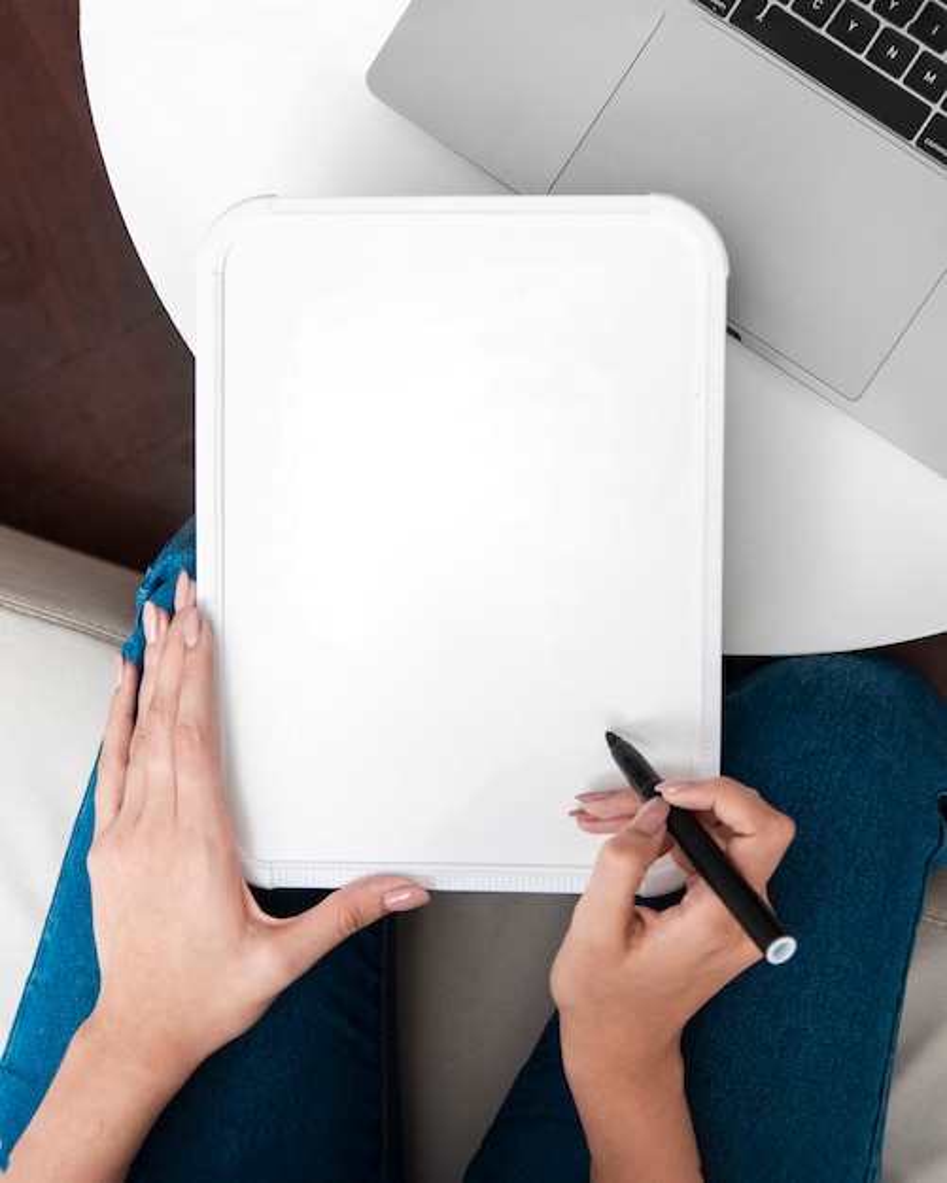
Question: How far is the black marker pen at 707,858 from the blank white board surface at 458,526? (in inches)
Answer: About 6.6 inches

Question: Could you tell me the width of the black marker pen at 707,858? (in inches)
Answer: About 0.5 inches

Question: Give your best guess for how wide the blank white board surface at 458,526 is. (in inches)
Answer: About 8.4 inches

